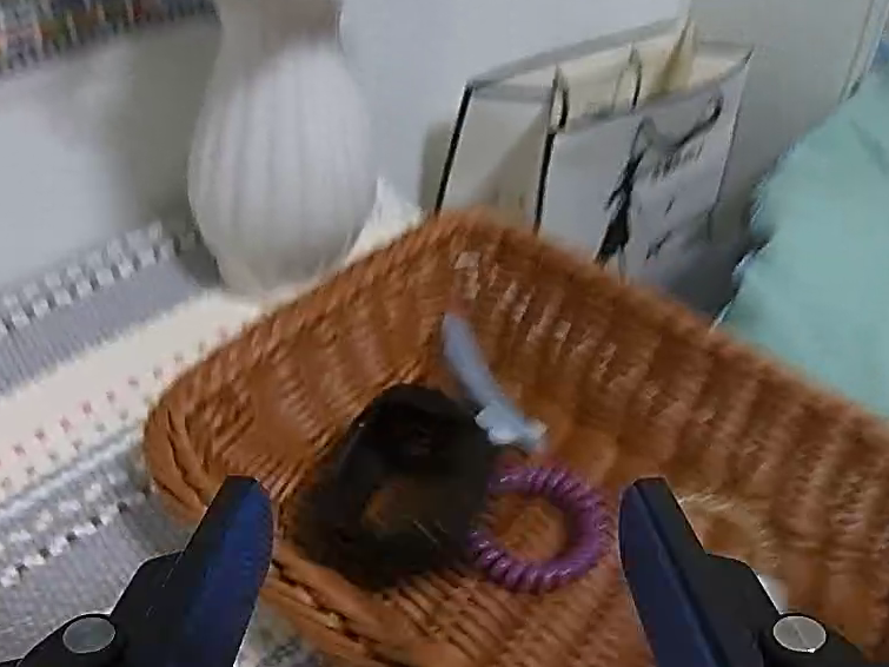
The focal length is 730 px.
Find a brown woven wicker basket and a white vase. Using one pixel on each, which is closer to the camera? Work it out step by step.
Brown woven wicker basket: pixel (791, 480), depth ≈ 26.6 cm
White vase: pixel (280, 171), depth ≈ 30.8 cm
Depths: 26.6 < 30.8
Closer to the camera: brown woven wicker basket
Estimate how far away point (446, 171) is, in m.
0.546
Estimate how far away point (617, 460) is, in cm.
29.5
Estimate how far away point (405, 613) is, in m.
0.233
